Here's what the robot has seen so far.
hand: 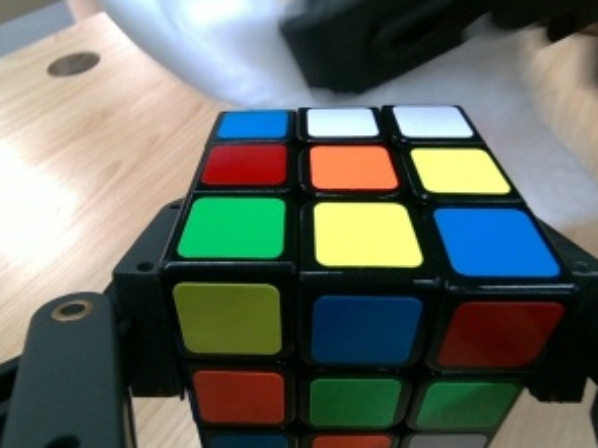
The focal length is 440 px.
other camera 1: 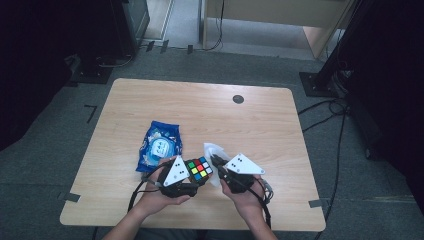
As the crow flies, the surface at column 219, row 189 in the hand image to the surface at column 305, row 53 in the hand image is 2.0 inches.
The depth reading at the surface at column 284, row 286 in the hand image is 2.5 inches.
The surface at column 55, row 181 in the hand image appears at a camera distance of 11.5 inches.
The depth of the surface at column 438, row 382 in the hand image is 2.8 inches.
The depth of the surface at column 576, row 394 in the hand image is 3.0 inches.
